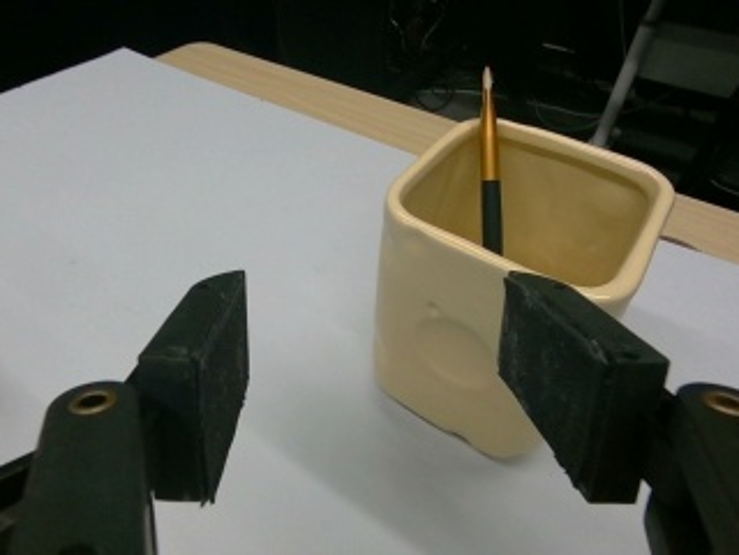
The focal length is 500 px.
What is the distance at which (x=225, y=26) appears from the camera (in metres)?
1.376

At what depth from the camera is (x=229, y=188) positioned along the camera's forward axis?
1.163ft

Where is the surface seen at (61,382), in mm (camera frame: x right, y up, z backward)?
(-152, -52, -235)

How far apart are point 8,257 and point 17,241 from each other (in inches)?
0.63

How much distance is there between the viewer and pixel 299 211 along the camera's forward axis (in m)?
0.338

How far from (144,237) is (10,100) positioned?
0.257 meters

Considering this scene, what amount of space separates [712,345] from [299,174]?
0.272m

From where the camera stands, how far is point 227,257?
0.994 ft

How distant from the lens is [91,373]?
24.0cm

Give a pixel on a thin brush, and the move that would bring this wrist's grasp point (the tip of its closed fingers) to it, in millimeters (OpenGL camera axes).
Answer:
(488, 163), offset (45, 51, -86)

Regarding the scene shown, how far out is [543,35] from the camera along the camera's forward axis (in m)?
1.761

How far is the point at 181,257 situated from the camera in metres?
0.301

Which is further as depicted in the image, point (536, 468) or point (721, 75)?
point (721, 75)

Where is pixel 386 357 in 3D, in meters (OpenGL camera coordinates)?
(0.007, -0.034, -0.214)

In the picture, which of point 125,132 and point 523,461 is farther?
point 125,132

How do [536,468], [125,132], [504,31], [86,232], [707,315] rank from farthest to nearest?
[504,31] → [125,132] → [86,232] → [707,315] → [536,468]

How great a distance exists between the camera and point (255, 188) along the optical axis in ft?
1.167

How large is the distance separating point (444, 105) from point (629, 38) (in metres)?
0.601

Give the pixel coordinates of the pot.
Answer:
(488, 336)
